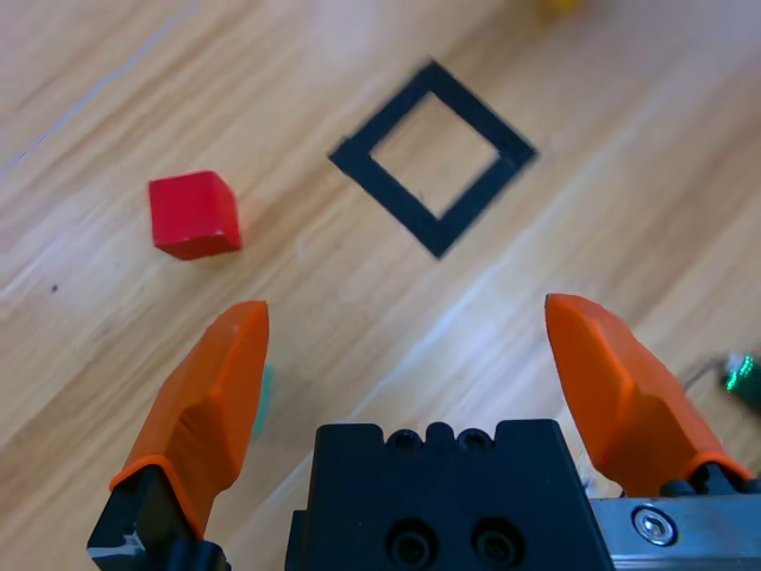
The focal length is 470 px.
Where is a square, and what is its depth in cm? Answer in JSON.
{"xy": [436, 234], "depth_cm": 30.5}
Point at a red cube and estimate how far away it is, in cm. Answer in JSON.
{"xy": [194, 208], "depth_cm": 26.8}
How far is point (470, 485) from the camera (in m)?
0.070
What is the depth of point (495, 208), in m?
0.307
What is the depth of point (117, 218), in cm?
31.1
